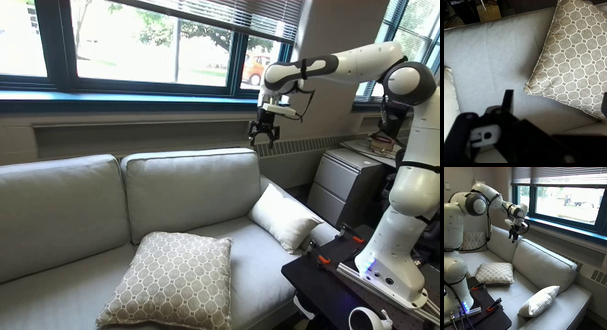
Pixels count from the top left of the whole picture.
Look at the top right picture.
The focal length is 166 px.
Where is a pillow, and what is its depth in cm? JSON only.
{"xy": [586, 54], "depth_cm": 67.3}
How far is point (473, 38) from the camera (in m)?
0.758
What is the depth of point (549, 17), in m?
0.799
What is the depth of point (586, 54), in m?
0.673
